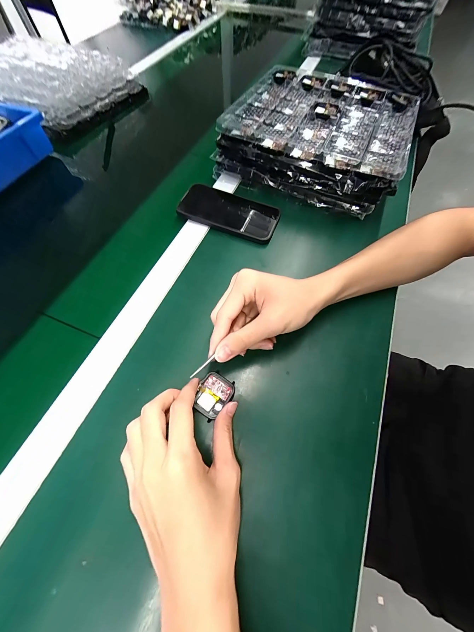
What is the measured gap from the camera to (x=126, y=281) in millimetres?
597

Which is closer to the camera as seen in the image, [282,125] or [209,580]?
[209,580]

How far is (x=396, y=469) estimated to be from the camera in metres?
0.397

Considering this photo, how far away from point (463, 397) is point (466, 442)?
0.070 meters

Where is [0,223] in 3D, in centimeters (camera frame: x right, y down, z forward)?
(-48.8, -19.1, 47.8)

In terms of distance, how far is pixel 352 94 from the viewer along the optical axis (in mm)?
408

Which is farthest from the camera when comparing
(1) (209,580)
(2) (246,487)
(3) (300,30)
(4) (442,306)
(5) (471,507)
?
(4) (442,306)

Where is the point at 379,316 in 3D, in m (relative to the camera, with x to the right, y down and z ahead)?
(0.191, 0.001, 0.310)

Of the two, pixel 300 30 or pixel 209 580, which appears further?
pixel 300 30

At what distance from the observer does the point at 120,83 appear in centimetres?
57.9

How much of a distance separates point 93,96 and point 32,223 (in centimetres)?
32.9

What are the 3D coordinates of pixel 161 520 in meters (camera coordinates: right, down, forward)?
(-0.056, 0.151, 0.172)

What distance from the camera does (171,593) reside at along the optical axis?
0.163m

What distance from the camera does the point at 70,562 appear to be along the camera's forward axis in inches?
19.09

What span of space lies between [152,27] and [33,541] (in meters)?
1.550

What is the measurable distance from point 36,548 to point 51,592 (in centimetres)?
8.1

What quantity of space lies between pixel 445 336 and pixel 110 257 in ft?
4.901

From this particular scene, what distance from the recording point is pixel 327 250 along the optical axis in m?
0.403

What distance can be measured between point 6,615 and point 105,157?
88.0 centimetres

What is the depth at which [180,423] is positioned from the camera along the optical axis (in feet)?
0.656

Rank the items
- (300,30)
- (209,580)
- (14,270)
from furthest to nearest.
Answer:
(300,30), (14,270), (209,580)

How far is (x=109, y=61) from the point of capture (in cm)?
54.4
